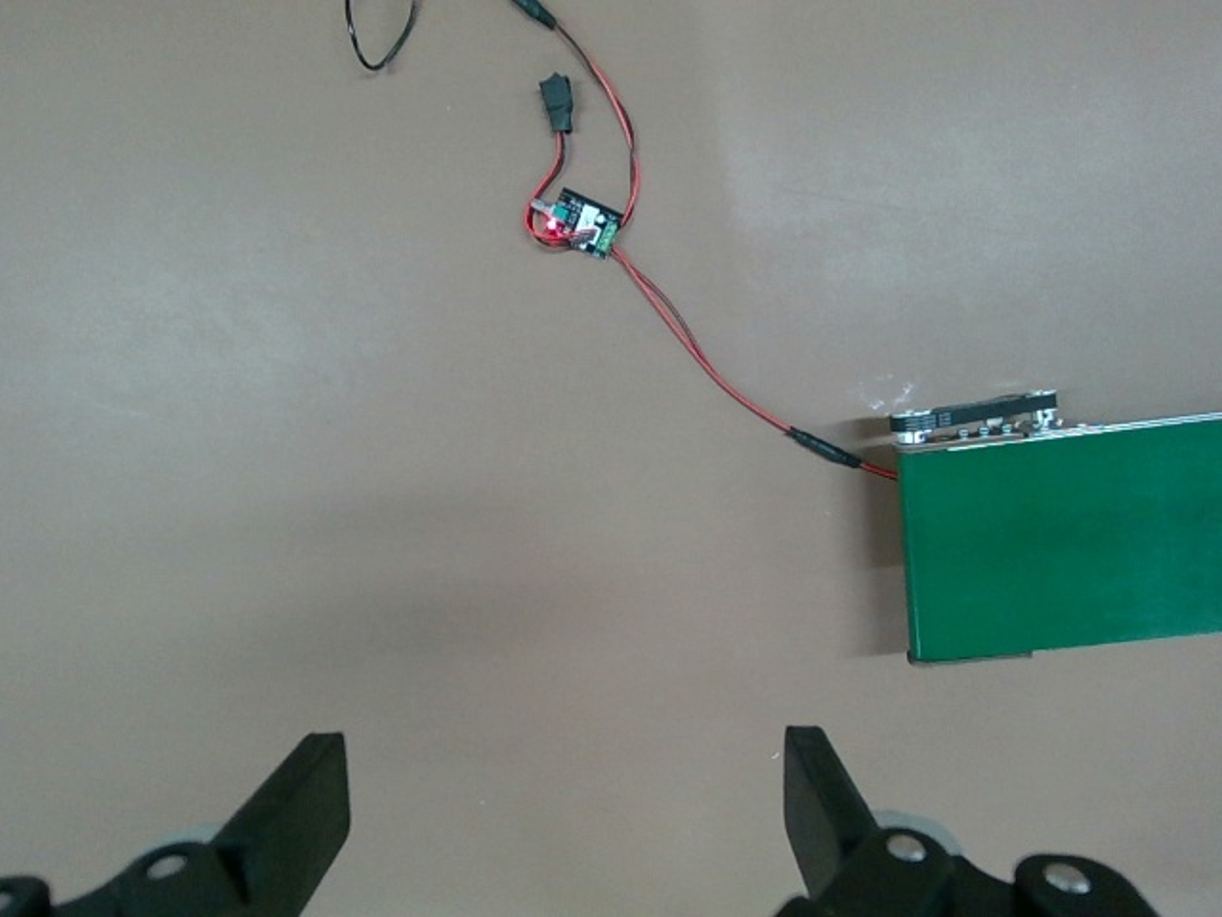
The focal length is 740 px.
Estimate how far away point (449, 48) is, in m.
0.530
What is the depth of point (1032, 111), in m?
0.518
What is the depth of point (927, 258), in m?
0.538
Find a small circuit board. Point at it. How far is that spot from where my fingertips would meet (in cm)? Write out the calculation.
Where the fingertips would meet: at (570, 746), depth ≈ 16.4 cm
Small circuit board: at (583, 218), depth ≈ 53.7 cm
Ahead = object depth - fingertip depth = 53.7 - 16.4 = 37.3 cm
Right of the fingertips ≈ -1.4 cm
Down from the fingertips ≈ -24.2 cm
Straight-line distance = √(ahead² + right² + down²) = √(37.3² + (-1.4)² + (-24.2)²) = 44.5 cm
